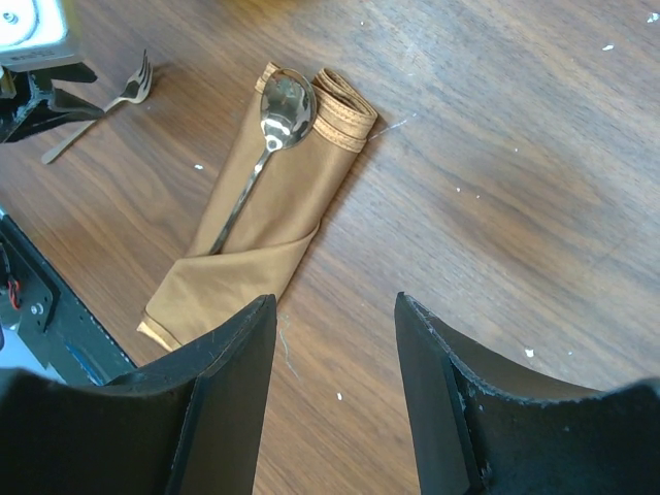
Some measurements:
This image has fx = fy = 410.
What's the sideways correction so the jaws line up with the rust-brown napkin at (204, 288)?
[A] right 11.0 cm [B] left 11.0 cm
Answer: [B]
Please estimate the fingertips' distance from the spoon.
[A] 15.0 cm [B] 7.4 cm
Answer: [A]
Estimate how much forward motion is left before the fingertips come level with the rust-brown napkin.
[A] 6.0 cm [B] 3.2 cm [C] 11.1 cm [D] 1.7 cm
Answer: [C]
